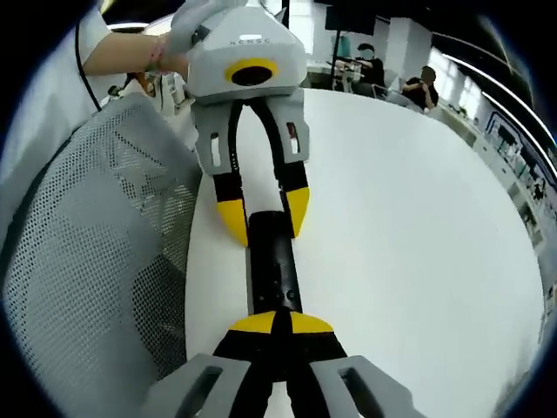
1. Can you tell how far the spot at (429,158) is from the camera?
A) 15.3 cm
B) 31.1 cm
B) 31.1 cm
2. Can you tell how far the spot at (406,139) is from the camera?
A) 21.3 cm
B) 57.9 cm
C) 12.9 cm
D) 35.1 cm
D) 35.1 cm
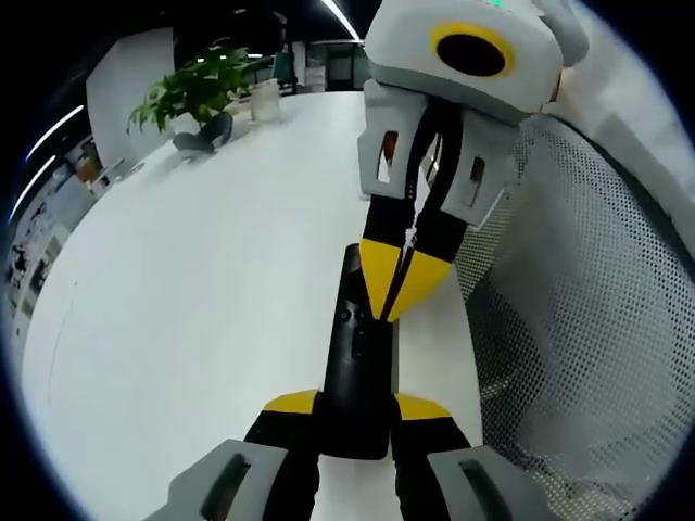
3. Can you tell how far the spot at (402,329) is from the camera?
A) 15.6 cm
B) 9.1 cm
A) 15.6 cm
4. Can you tell how far the spot at (292,151) is from the camera?
A) 8.9 cm
B) 35.6 cm
C) 17.8 cm
B) 35.6 cm
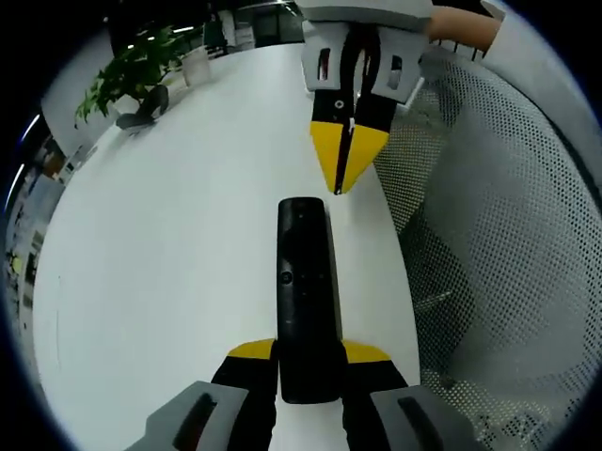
5. Can you tell how far the spot at (249,123) is from the camera?
A) 16.5 cm
B) 57.3 cm
C) 37.8 cm
D) 25.0 cm
D) 25.0 cm
6. Can you tell how far the spot at (179,352) is from the camera?
A) 11.9 cm
B) 2.8 cm
C) 5.8 cm
D) 24.4 cm
A) 11.9 cm
